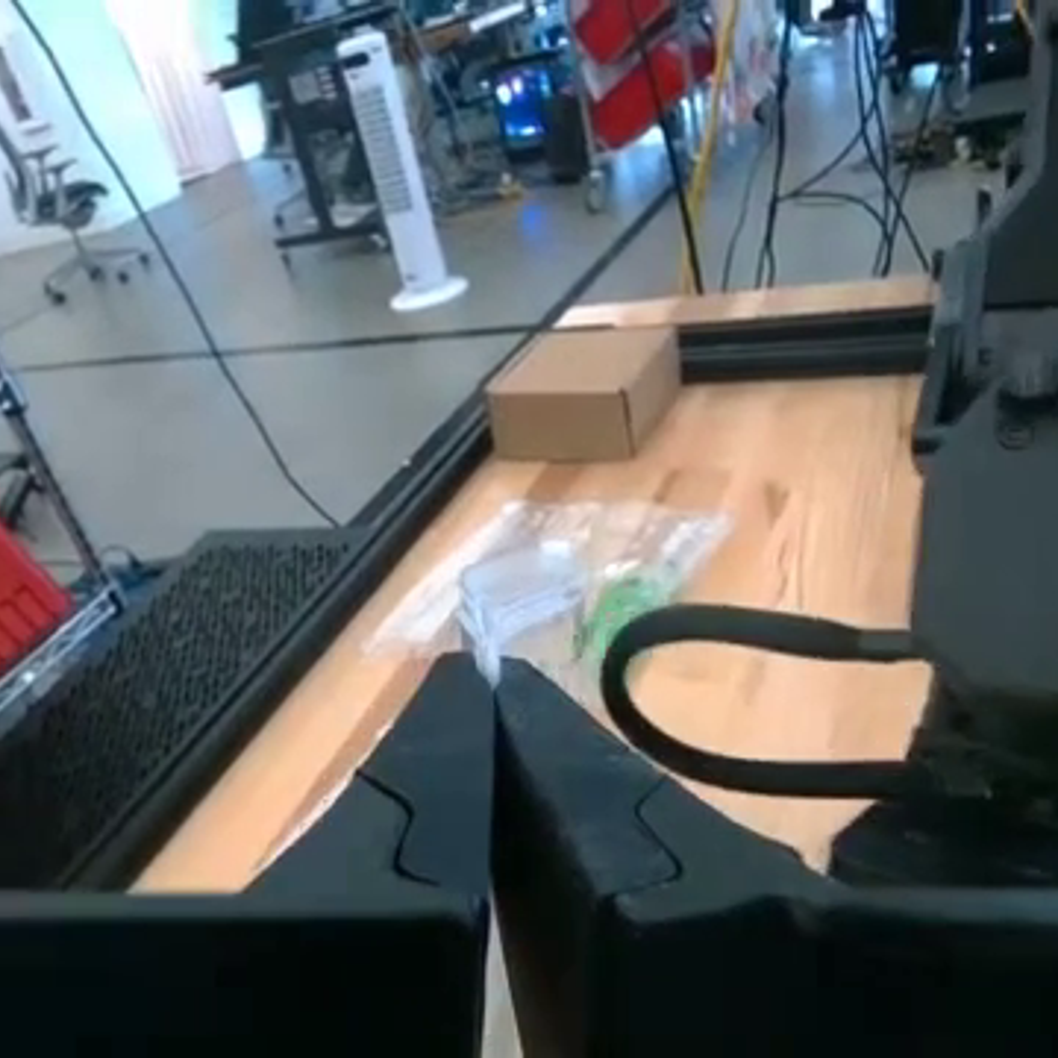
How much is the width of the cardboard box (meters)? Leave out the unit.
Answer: 0.131
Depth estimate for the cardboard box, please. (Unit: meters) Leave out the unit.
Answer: 0.634
